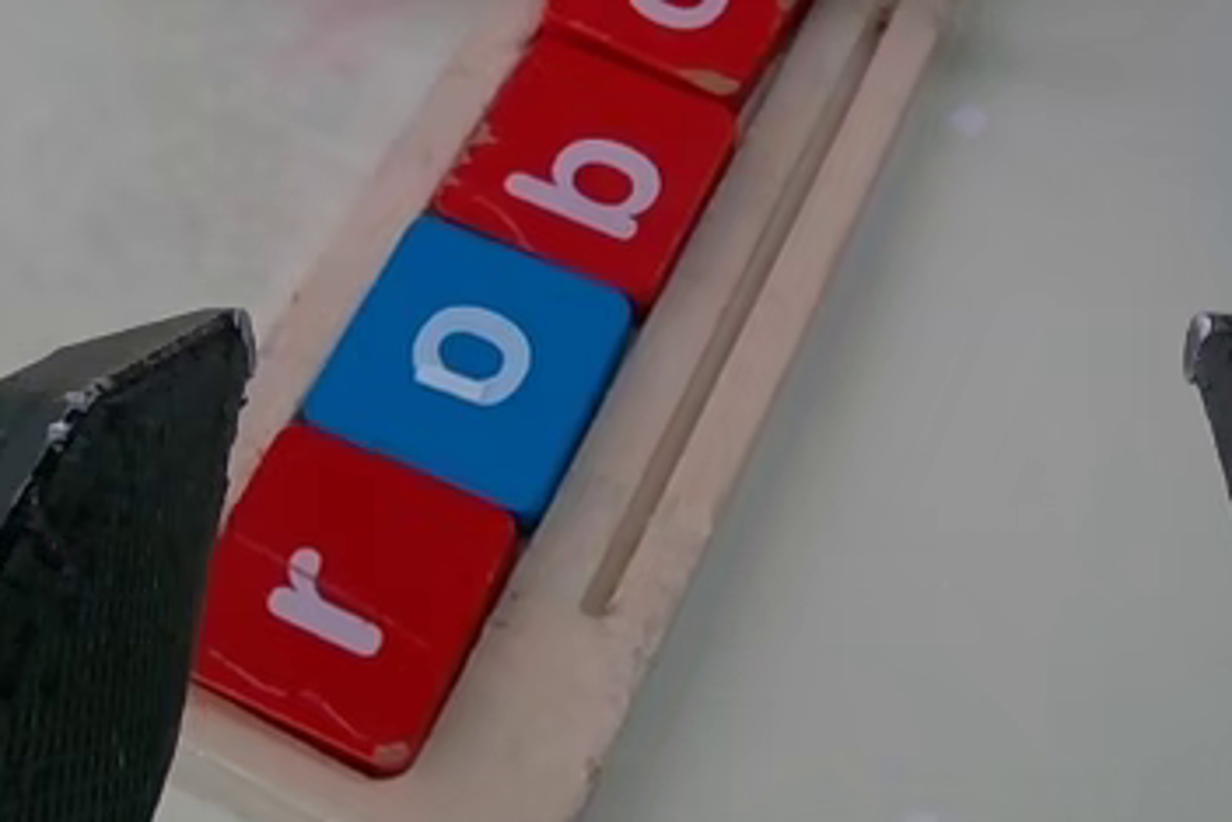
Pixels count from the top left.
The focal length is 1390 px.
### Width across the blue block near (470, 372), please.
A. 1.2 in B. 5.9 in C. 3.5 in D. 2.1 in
A. 1.2 in

